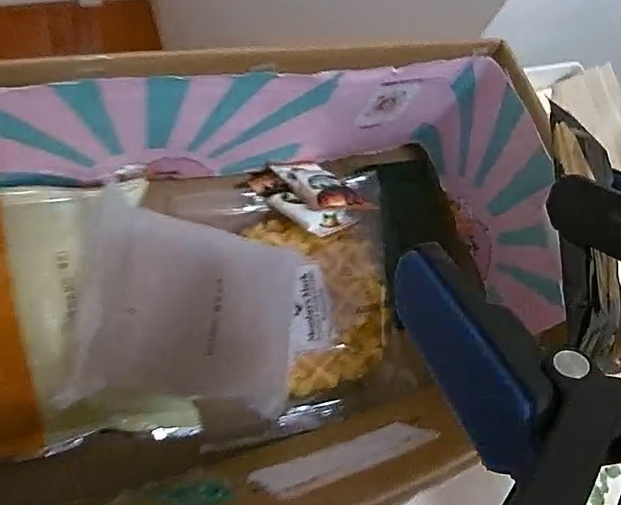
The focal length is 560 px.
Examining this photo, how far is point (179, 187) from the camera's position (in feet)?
0.890

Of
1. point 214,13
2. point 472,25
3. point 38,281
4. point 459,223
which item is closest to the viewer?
point 38,281

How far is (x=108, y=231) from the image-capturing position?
0.182 meters

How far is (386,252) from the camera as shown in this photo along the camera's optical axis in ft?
0.954

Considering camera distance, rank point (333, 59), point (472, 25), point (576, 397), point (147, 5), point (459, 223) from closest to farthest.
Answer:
point (576, 397) < point (333, 59) < point (459, 223) < point (472, 25) < point (147, 5)

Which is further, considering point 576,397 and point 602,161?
point 602,161

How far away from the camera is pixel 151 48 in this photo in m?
1.174

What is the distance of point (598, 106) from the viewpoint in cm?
37.8

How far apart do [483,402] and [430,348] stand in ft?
0.066

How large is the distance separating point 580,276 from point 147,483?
0.579 feet

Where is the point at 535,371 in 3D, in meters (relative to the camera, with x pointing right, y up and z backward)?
(0.036, -0.021, -0.083)

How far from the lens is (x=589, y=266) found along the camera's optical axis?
0.172 m

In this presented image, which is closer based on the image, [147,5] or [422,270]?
[422,270]

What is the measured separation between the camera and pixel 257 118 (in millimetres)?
239

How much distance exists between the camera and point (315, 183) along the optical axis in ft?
0.910

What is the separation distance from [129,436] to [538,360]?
19.3 centimetres

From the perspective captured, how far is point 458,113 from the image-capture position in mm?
298

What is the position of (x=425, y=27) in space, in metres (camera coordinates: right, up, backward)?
(0.098, 0.170, -0.410)

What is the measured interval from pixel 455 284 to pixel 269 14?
64.3 cm

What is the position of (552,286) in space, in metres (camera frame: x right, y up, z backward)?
(0.122, -0.024, -0.262)

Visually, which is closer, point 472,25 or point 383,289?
point 383,289

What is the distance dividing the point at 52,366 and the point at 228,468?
8.2 cm

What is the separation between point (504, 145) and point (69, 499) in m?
0.262
